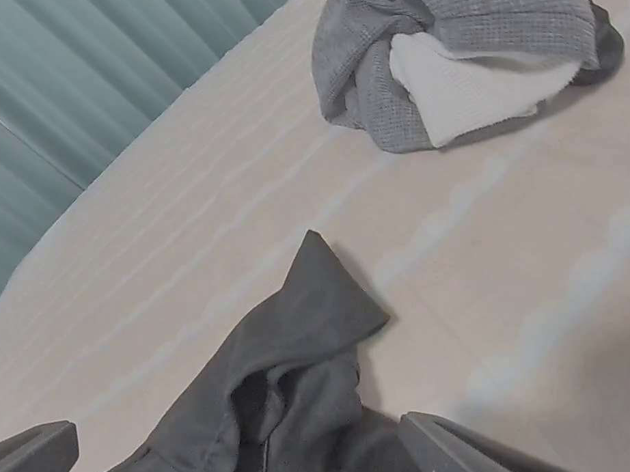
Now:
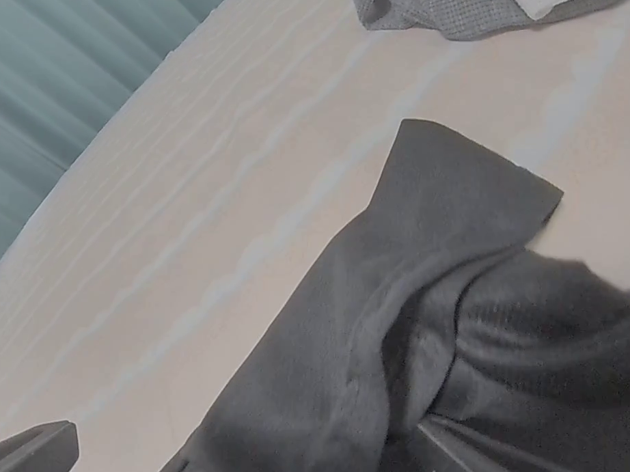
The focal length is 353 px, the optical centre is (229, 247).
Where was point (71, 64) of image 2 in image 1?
[93, 89]
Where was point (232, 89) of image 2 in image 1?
[224, 154]
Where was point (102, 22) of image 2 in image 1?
[125, 52]
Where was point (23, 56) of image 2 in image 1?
[49, 78]
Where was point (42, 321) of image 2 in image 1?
[53, 335]
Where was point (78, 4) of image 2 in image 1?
[103, 33]
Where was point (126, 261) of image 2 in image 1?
[125, 296]
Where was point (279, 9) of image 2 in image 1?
[276, 74]
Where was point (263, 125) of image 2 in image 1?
[238, 199]
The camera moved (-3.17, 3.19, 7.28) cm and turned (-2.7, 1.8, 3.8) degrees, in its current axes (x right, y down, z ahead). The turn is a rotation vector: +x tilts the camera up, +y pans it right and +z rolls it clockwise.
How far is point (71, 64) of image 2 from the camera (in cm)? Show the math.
In image 1: (93, 89)
Lens distortion: too large to triangulate
Depth by eye ≈ 112.3 cm
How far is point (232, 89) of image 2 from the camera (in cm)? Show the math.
In image 1: (224, 154)
Lens distortion: too large to triangulate
Depth by eye ≈ 36.2 cm
